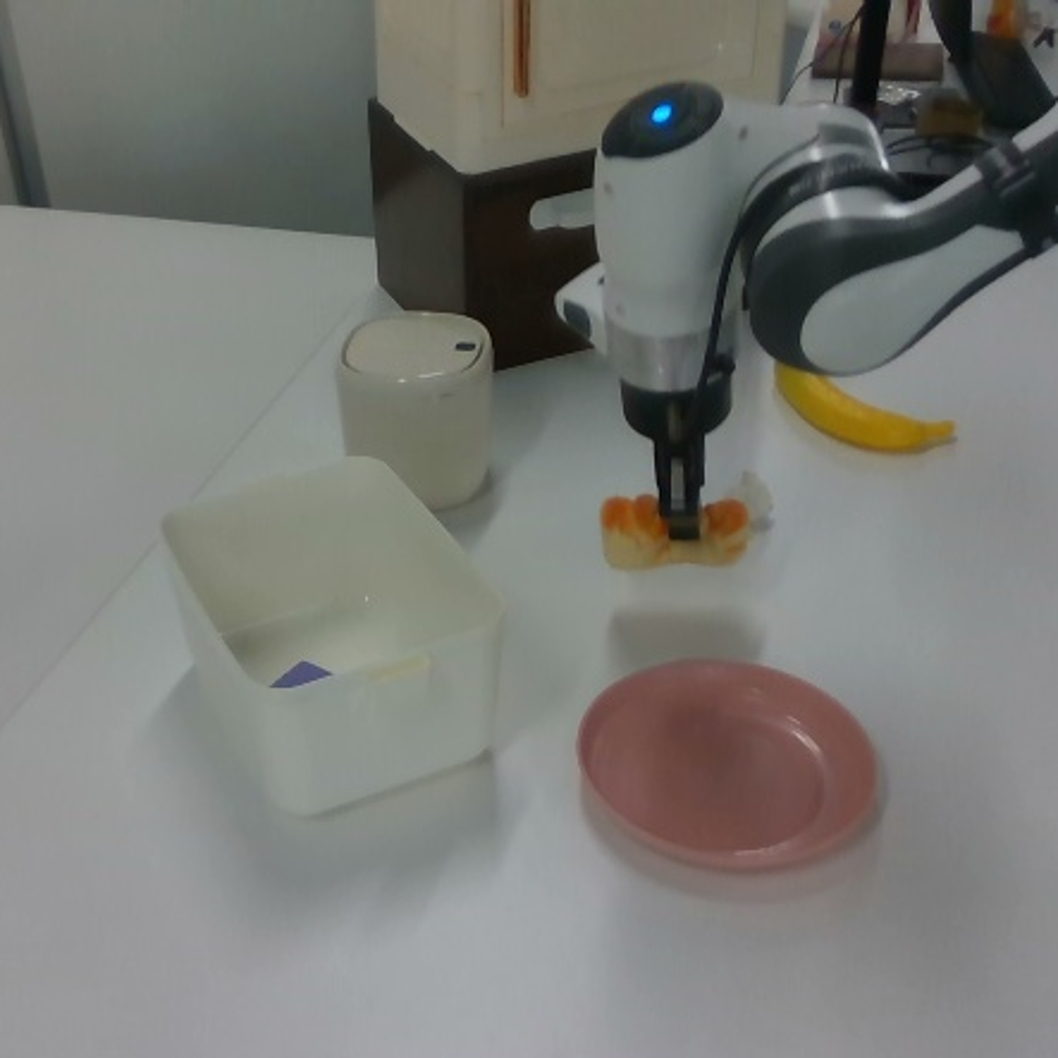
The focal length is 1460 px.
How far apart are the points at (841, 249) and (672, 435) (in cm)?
22.3
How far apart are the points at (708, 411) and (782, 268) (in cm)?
18.5
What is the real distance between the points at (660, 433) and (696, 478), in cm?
7.0
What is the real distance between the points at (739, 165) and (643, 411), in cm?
18.9
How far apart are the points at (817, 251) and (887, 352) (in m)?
0.074
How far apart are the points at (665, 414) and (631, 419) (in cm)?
3.1
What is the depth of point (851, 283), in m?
0.784
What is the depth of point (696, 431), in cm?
98.5
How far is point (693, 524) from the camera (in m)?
1.091
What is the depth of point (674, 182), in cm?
83.1
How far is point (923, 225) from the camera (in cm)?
77.5
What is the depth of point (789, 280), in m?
0.800
